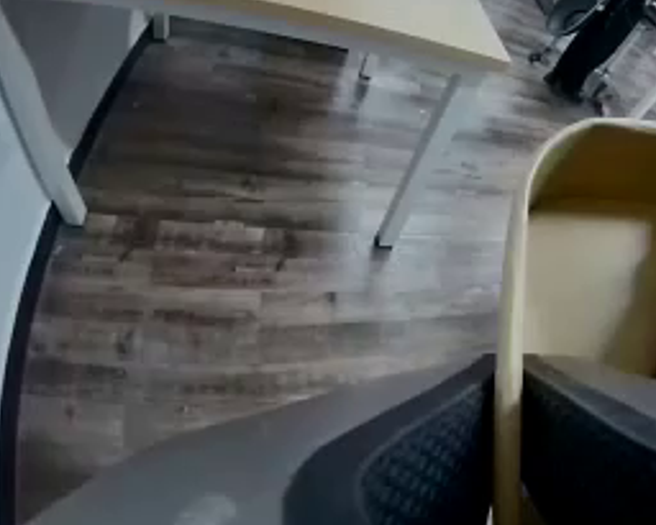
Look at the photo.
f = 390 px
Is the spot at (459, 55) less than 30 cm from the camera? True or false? False.
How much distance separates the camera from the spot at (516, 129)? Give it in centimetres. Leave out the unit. 166
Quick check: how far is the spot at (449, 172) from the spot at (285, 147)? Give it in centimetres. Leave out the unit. 62
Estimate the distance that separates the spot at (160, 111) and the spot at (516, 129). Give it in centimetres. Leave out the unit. 154
